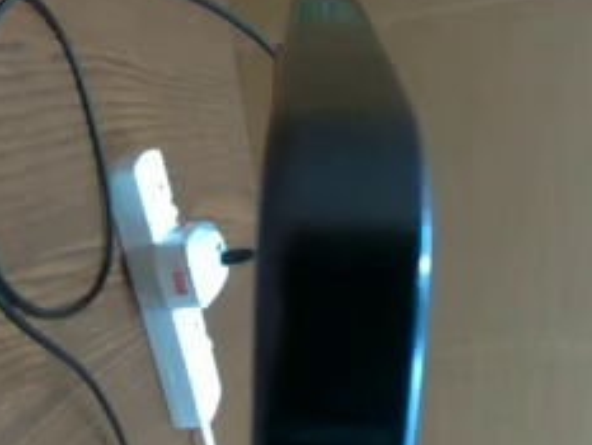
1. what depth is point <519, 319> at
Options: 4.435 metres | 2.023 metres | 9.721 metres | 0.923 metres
0.923 metres
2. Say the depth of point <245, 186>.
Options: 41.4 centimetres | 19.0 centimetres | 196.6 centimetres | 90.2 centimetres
90.2 centimetres
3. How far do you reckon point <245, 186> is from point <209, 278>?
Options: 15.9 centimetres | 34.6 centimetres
34.6 centimetres
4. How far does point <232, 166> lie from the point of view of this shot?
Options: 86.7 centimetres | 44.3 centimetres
86.7 centimetres
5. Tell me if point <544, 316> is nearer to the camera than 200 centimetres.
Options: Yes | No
Yes
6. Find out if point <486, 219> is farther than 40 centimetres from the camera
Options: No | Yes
Yes
